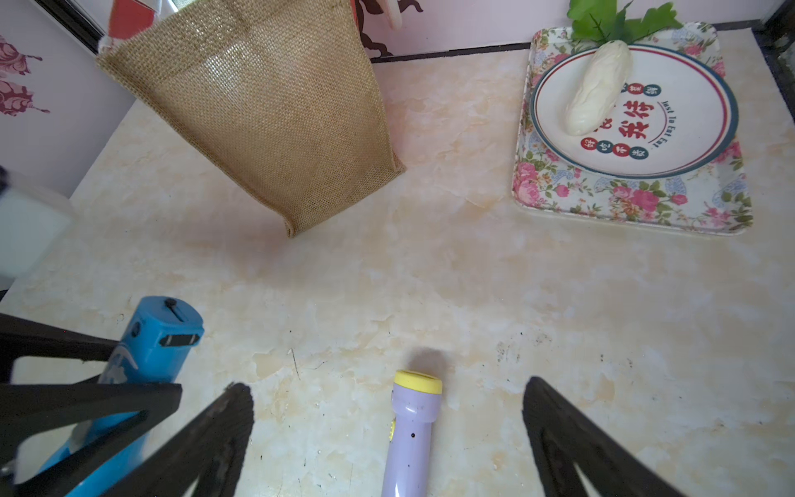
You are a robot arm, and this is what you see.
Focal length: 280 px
Query: Would turning the camera left swing it toward or away from the plate seen at (669, 126)?
Result: away from
Query: Rotating the image by a half turn, which half holds the plate seen at (669, 126), left or right?
Result: left
